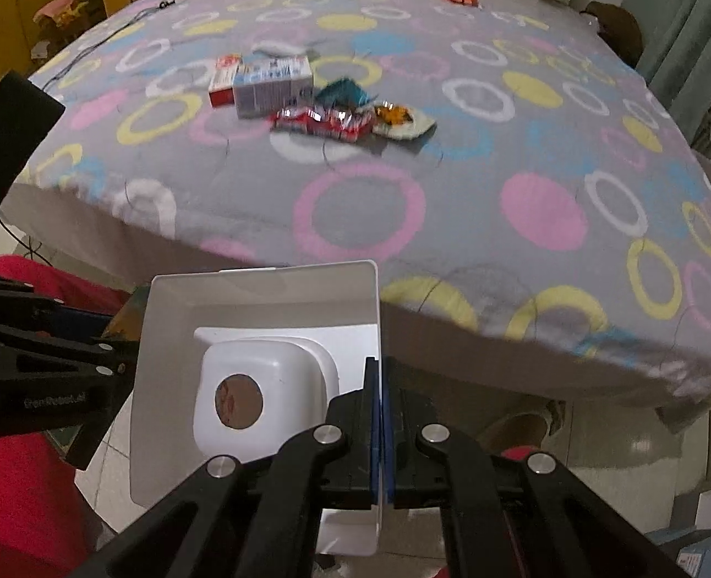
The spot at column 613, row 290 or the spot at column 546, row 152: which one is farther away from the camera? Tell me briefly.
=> That's the spot at column 546, row 152.
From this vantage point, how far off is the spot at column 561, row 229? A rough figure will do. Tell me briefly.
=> Its depth is about 28 centimetres.
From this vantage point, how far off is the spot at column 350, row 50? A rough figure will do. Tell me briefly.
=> That's 42 centimetres.
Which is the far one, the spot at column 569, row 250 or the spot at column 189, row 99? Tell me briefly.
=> The spot at column 189, row 99.
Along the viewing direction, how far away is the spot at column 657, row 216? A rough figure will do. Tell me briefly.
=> I'd estimate 31 centimetres.
